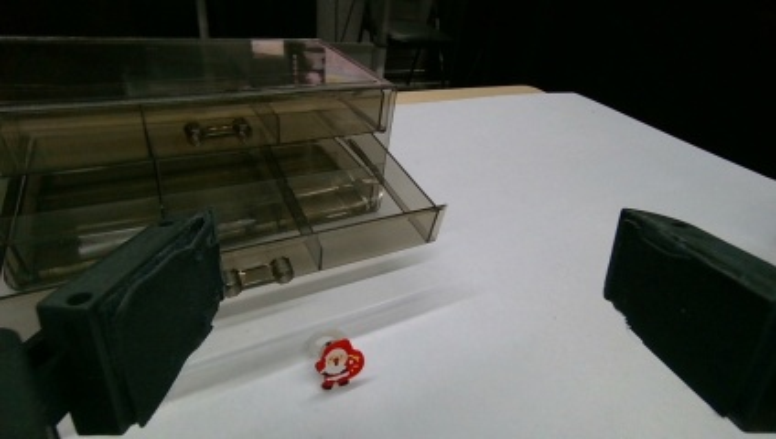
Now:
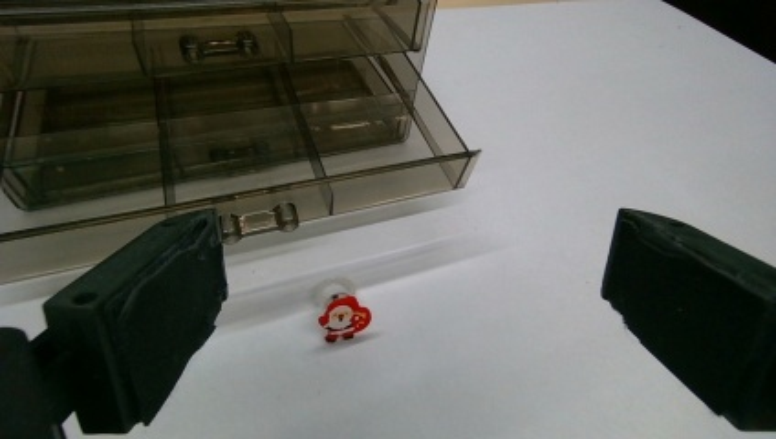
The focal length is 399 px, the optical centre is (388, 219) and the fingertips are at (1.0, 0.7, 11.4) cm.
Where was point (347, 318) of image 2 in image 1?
[342, 362]
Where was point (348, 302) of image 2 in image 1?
[342, 345]
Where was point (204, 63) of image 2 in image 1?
[201, 147]
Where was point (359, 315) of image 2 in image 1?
[353, 358]
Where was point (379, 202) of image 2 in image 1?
[362, 256]
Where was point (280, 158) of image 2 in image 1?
[265, 230]
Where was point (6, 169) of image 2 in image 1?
[8, 247]
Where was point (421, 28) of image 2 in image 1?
[386, 112]
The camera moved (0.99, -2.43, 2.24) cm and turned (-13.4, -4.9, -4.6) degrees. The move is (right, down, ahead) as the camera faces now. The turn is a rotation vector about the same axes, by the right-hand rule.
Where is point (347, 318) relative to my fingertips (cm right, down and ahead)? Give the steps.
In image 1: (342, 362)
Lens distortion: small
Without the rotation = (342, 362) rotated by (13.4, 4.9, 4.6) degrees = (371, 260)
Disparity in y = 260 - 318 = -58 px
Pixels from centre = 260 - 219 = 41 px
Depth = (focal length · move down - pixels from centre · move ahead) / disparity = (399 · (-2.43) - 41 · 2.24) / (-58) = (-969.57 - 91.84) / (-58) = -1061.41 / (-58) = 18.3 cm
Right of the camera = (x - centre x) · depth / focal length = (347 - 388) · 18.3 / 399 = -1.9 cm
Down from the camera = (y - centre y) · depth / focal length = (318 - 219) · 18.3 / 399 = 4.5 cm
Offset = (right, down, depth) - fingertips = (-1.9, 4.5, 18.3) - (1.0, 0.7, 11.4) = (-2.9, 3.8, 6.9) cm
Between the fingers? no
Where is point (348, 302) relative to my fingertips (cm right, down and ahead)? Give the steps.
In image 1: (342, 345)
Lens distortion: small
Without the rotation = (342, 345) rotated by (13.4, 4.9, 4.6) degrees = (372, 245)
Disparity in y = 245 - 302 = -57 px
Pixels from centre = 245 - 219 = 26 px
Depth = (focal length · move down - pixels from centre · move ahead) / disparity = (399 · (-2.43) - 26 · 2.24) / (-57) = (-969.57 - 58.24) / (-57) = -1027.81 / (-57) = 18.0 cm
Right of the camera = (x - centre x) · depth / focal length = (348 - 388) · 18.0 / 399 = -1.8 cm
Down from the camera = (y - centre y) · depth / focal length = (302 - 219) · 18.0 / 399 = 3.7 cm
Offset = (right, down, depth) - fingertips = (-1.8, 3.7, 18.0) - (1.0, 0.7, 11.4) = (-2.8, 3.0, 6.6) cm
Between the fingers? no
